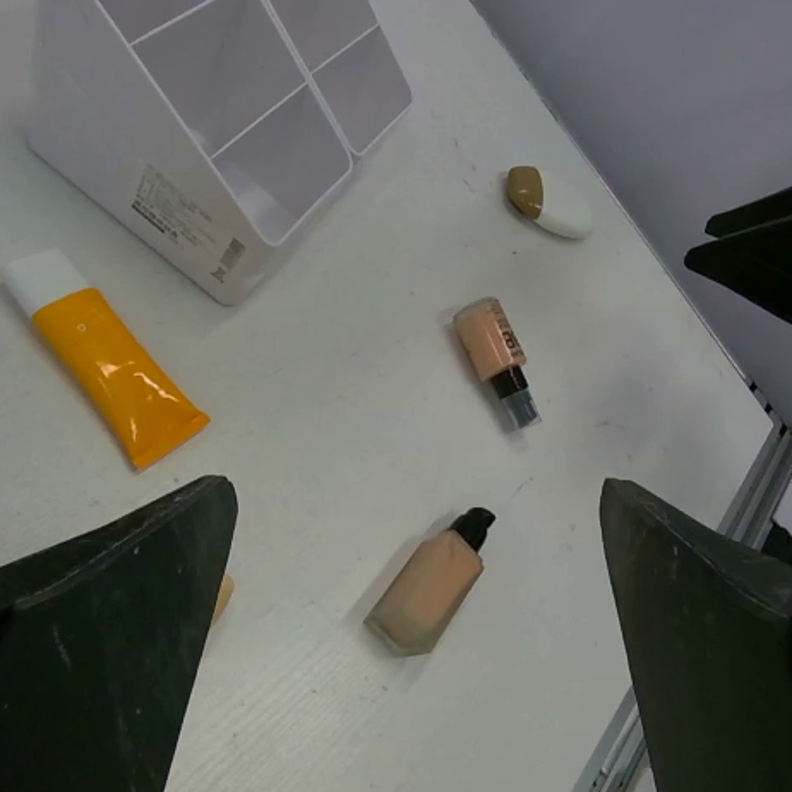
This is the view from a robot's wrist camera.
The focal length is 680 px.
1. The gripper needs to line up with the orange white-capped tube; what side-to-side move does that take (cm)? Return JSON. Use signs: + is left.
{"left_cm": 16.0}
2. Robot, how far forward along the tool axis is the orange white-capped tube from your fingertips (cm)? Return JSON.
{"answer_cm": 14.9}
